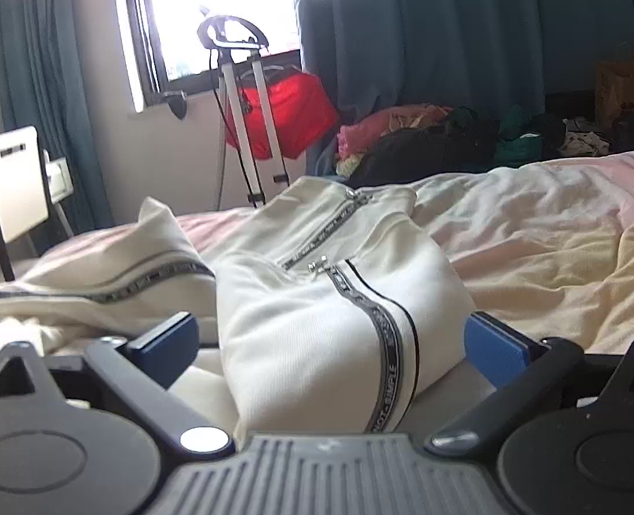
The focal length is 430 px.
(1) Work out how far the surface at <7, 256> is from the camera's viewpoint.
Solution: 119.7 cm
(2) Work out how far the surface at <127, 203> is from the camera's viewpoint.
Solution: 190.3 cm
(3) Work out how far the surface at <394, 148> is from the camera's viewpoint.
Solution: 113.5 cm
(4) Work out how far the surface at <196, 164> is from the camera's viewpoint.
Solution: 178.4 cm
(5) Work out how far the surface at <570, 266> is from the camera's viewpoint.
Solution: 39.8 cm
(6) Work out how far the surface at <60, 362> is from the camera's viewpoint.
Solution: 8.1 cm
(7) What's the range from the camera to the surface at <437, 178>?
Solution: 68.4 cm
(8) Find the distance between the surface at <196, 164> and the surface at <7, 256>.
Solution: 90.2 cm
